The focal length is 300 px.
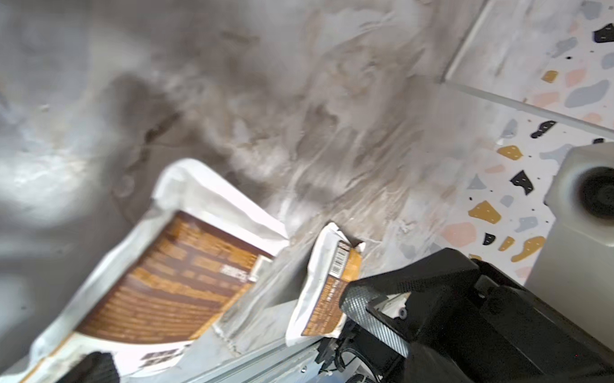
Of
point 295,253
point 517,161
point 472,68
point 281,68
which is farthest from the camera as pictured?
point 517,161

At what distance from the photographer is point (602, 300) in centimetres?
14.7

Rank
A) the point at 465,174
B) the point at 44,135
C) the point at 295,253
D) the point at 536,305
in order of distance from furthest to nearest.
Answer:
1. the point at 465,174
2. the point at 295,253
3. the point at 536,305
4. the point at 44,135

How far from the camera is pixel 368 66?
18.8 centimetres

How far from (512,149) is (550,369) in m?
0.627

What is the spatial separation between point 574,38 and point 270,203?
744mm

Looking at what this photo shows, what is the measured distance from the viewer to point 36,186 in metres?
0.081

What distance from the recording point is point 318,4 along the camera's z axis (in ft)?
0.445

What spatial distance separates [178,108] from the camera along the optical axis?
0.106 metres

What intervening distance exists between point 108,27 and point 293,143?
0.103 meters

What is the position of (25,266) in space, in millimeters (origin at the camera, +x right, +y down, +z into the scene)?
(-94, 24, 88)

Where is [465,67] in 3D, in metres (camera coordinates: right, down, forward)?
(0.144, -0.108, 0.311)

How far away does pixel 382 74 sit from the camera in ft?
0.674

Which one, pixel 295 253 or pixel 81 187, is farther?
pixel 295 253

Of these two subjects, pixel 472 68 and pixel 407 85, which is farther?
pixel 472 68

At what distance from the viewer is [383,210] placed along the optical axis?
0.339 meters

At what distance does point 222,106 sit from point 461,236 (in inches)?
27.63

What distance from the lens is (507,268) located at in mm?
672

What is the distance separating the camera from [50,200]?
3.38 inches

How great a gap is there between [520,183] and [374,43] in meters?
0.619

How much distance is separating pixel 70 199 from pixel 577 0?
0.708m

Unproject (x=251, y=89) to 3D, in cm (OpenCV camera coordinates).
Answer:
(-2.5, -4.1, 12.8)
